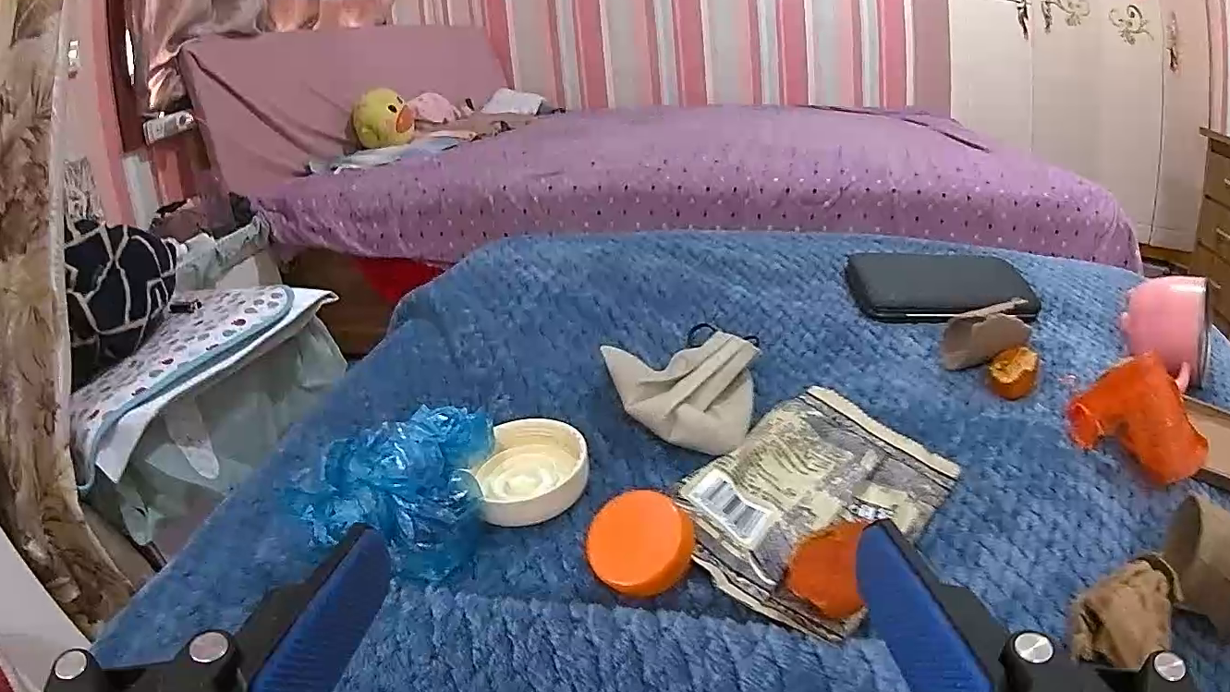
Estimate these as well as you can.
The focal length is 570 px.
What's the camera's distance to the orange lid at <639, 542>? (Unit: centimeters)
20.0 cm
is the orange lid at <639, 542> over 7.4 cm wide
Nope
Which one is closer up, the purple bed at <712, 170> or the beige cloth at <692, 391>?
The beige cloth
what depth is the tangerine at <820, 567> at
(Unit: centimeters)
17.3 cm
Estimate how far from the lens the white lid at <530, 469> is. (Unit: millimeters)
252 mm
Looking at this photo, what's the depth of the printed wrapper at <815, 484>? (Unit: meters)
0.227 m
